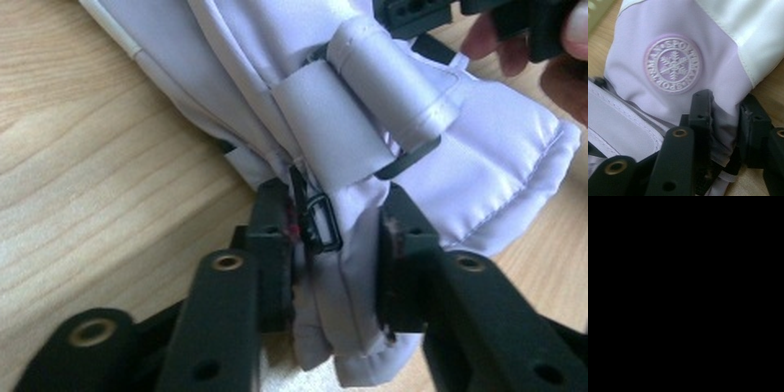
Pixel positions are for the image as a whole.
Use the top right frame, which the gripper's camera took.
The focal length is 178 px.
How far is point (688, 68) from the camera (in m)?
0.093
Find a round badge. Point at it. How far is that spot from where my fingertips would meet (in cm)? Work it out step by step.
Where the fingertips would meet: pixel (718, 111), depth ≈ 11.2 cm
Round badge: pixel (673, 64), depth ≈ 9.4 cm
Ahead = object depth − fingertip depth = 9.4 − 11.2 = -1.8 cm
Right of the fingertips ≈ -2.5 cm
Down from the fingertips ≈ -2.6 cm
Distance = √(ahead² + right² + down²) = √((-1.8)² + (-2.5)² + (-2.6)²) = 4.0 cm
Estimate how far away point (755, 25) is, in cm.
8.6
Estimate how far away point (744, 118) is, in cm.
8.3
